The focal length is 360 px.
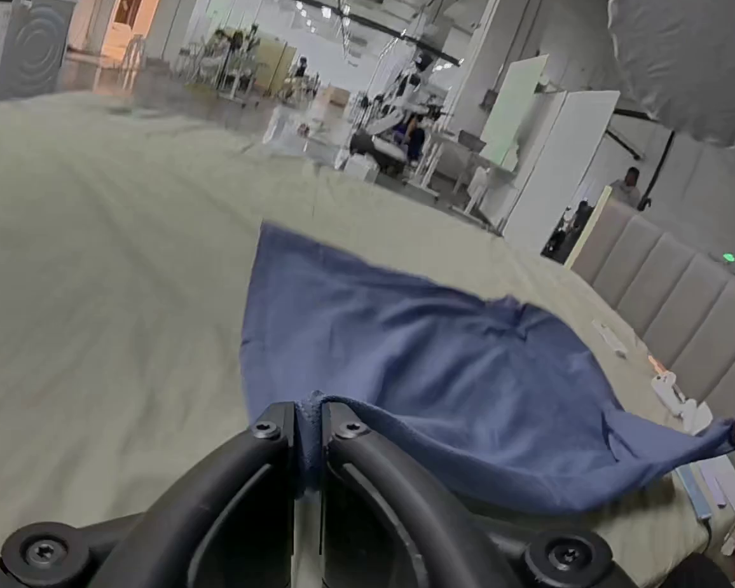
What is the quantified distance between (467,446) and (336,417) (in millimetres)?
263

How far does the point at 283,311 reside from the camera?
358 mm

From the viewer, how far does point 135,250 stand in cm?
32.9

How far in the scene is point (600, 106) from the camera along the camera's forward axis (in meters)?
2.46

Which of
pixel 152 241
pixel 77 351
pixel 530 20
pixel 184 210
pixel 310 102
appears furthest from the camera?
pixel 310 102

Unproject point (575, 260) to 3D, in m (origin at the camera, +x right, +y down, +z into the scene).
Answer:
(0.860, -0.112, 1.347)

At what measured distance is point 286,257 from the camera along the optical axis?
444 millimetres

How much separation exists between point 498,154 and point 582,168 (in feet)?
4.50

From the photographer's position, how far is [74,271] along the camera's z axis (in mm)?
258

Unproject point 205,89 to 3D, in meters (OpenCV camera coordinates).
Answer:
(-2.507, -3.253, 4.714)

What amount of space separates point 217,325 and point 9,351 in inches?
7.04

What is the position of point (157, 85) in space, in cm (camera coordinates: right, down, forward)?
(-286.9, -290.2, 388.0)

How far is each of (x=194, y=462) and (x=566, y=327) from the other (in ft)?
2.11

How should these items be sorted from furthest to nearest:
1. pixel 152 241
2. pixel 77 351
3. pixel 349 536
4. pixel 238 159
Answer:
pixel 238 159, pixel 152 241, pixel 77 351, pixel 349 536

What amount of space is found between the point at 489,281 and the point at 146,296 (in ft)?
2.21

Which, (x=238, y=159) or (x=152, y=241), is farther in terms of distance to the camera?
(x=238, y=159)

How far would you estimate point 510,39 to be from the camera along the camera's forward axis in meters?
4.91

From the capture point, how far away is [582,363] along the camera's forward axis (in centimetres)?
54.2

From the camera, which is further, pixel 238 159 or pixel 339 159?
pixel 339 159

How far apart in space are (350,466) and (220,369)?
0.22 m

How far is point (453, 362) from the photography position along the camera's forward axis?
1.383 feet

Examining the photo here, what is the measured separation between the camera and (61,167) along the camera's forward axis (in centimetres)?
38.2

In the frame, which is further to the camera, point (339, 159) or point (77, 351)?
point (339, 159)
